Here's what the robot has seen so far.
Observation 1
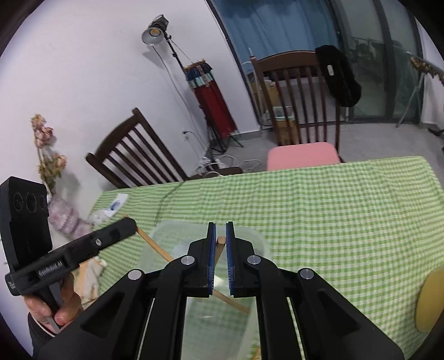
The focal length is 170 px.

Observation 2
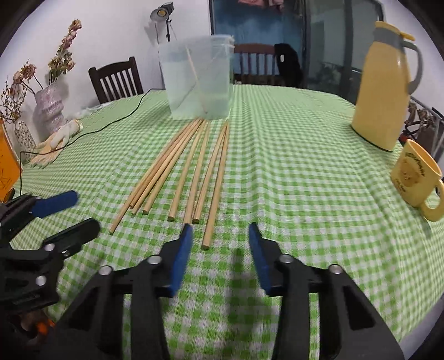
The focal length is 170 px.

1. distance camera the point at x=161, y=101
around 0.480 m
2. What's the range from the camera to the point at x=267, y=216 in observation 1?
around 0.337 m
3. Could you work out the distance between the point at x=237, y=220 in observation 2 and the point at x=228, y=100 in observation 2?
around 0.254 m
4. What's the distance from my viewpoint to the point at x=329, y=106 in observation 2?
around 0.419 m
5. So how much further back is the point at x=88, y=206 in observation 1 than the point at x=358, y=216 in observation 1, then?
around 0.429 m
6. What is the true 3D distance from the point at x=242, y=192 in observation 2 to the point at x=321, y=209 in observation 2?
around 0.090 m
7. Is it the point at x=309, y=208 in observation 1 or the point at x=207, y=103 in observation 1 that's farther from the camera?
the point at x=207, y=103 in observation 1
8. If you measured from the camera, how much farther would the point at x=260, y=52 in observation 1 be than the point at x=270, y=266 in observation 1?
around 1.900 m
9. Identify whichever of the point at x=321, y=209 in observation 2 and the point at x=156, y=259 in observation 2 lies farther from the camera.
the point at x=321, y=209 in observation 2
